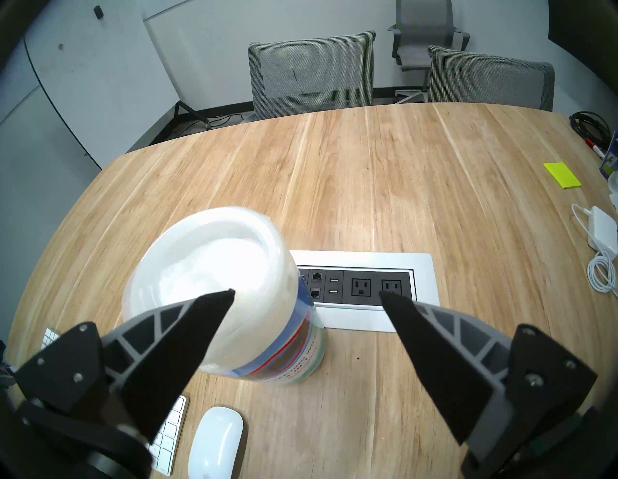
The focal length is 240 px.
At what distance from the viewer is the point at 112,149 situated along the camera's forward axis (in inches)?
64.11

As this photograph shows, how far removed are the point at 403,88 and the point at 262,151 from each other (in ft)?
6.860

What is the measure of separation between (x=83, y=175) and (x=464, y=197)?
233.5 centimetres

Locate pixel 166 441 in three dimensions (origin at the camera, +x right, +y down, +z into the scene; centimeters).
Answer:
(-17.8, 26.7, 23.7)

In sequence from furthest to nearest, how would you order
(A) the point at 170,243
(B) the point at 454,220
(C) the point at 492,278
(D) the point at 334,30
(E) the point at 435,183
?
(D) the point at 334,30 → (E) the point at 435,183 → (B) the point at 454,220 → (C) the point at 492,278 → (A) the point at 170,243

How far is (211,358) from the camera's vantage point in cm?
11.4

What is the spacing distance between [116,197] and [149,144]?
6.749ft

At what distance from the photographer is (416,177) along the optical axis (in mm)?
450

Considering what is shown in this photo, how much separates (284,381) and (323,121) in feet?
2.066

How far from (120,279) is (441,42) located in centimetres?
243.2

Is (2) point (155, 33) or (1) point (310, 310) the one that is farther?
(2) point (155, 33)

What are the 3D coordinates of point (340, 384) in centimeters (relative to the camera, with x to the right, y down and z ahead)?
(4.2, 18.1, 26.5)

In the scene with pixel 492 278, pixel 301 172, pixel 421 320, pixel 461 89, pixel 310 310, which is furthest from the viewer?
pixel 461 89

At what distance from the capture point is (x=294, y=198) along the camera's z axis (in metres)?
0.471

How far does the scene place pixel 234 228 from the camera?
15.5 cm

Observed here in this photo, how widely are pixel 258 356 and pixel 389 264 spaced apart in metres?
0.265

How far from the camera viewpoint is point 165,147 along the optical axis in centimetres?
73.3

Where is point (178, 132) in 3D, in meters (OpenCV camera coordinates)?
(-1.448, -1.150, 2.500)

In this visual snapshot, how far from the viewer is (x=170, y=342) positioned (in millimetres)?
70

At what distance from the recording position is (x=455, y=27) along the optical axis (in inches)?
55.93

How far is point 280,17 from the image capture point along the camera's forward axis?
5.550 ft

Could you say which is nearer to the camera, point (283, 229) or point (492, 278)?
point (492, 278)

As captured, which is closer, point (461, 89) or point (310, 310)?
point (310, 310)
